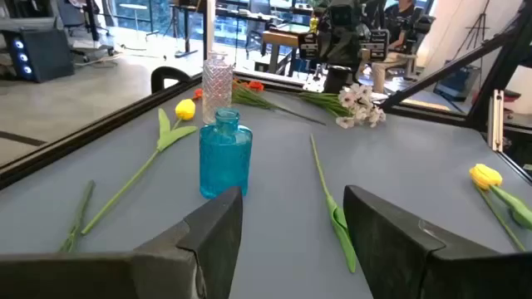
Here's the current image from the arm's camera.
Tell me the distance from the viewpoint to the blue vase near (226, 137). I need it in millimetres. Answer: 306 mm
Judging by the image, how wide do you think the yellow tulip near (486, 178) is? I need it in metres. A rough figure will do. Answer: 0.04 m
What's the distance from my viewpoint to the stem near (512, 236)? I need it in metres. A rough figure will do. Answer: 0.34 m
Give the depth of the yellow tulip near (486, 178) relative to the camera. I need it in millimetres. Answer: 427 mm
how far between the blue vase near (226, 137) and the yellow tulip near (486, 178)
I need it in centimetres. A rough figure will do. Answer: 42 cm
